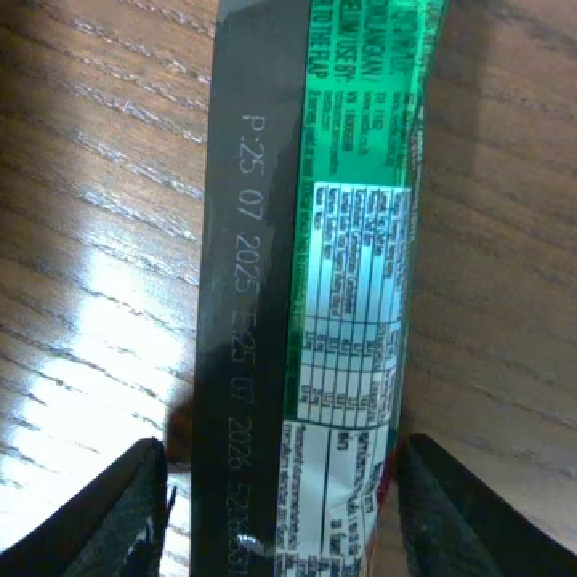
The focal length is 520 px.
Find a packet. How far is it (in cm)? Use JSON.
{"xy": [322, 61], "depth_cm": 6.4}
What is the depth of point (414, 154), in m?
0.069
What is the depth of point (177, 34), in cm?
8.6
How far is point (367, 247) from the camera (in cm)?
6.7
